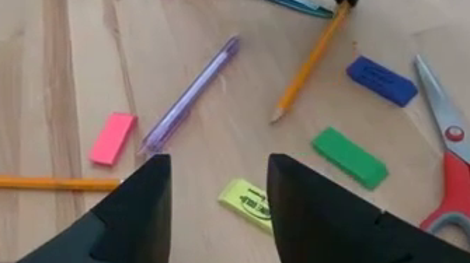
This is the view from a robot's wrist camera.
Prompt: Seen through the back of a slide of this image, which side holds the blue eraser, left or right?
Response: Left.

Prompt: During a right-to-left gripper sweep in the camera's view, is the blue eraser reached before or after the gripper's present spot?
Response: Before.

